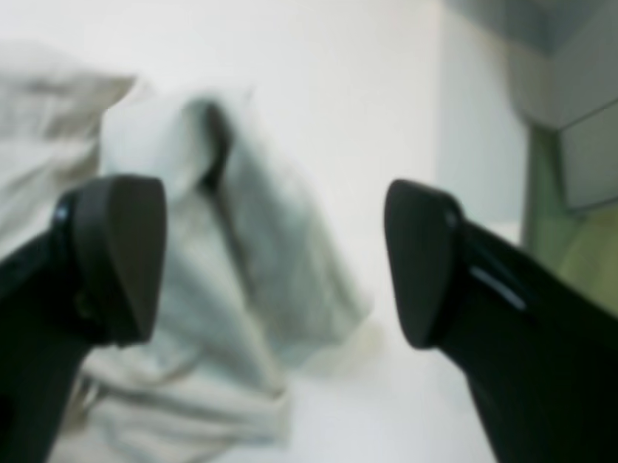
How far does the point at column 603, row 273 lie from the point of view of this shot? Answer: 15.9 inches.
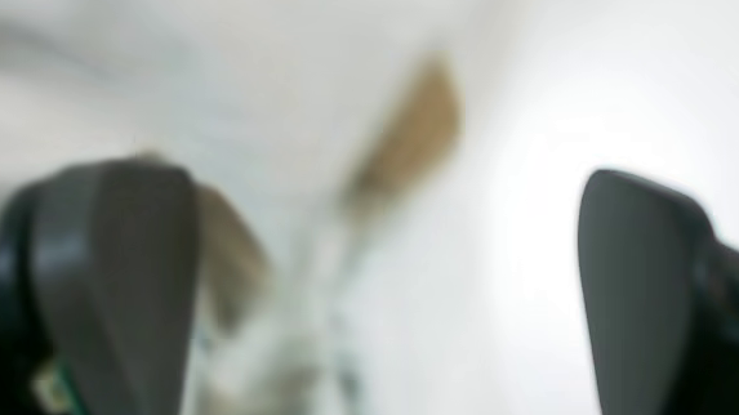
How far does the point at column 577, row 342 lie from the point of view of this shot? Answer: 6.7 inches.
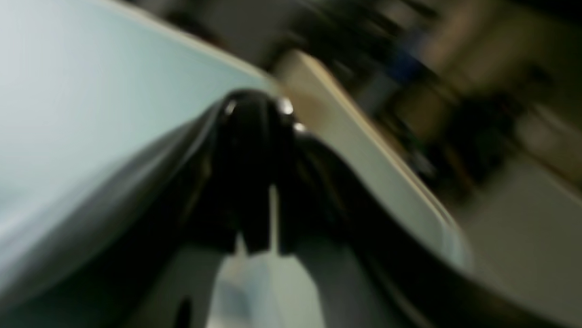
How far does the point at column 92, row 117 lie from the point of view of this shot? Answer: 21.4 inches.
